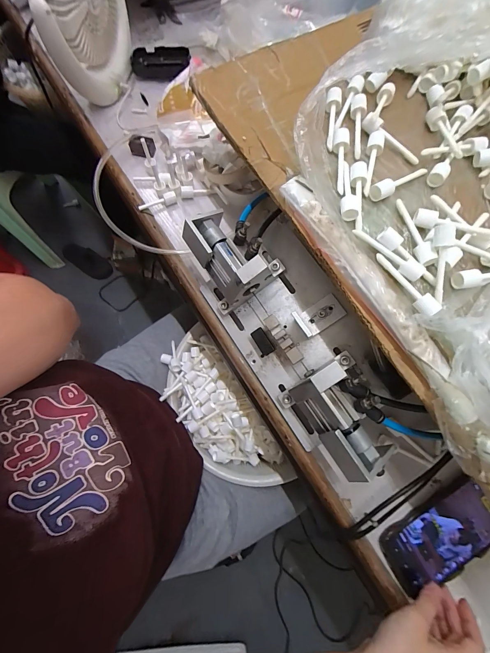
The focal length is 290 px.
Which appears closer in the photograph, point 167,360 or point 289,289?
point 289,289

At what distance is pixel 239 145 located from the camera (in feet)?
1.141

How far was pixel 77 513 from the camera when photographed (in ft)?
0.713

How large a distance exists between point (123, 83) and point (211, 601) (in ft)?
4.636

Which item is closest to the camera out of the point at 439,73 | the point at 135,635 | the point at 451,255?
the point at 451,255

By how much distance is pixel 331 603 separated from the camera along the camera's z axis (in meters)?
0.868

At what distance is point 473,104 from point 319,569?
1249mm

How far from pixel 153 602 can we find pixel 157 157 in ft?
4.370

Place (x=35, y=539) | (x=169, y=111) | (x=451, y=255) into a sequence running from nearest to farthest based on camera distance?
(x=35, y=539)
(x=451, y=255)
(x=169, y=111)

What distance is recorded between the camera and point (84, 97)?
0.528 meters

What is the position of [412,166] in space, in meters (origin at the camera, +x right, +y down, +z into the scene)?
(0.201, -0.194, 0.346)

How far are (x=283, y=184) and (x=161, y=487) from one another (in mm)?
396

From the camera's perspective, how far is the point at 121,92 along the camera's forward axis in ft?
1.794

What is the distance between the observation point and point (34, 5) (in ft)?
1.252

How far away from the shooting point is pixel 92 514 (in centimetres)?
22.3

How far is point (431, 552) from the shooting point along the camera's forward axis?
36.4cm

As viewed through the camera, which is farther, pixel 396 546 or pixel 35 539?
pixel 396 546

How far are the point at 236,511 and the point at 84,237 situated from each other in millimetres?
1291

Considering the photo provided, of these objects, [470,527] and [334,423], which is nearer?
[334,423]

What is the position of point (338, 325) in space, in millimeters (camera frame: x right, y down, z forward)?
(125, -2, 385)

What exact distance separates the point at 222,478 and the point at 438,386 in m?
0.416

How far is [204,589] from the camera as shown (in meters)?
0.975

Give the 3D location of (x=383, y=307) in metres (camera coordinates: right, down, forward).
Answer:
(0.138, -0.019, 0.285)
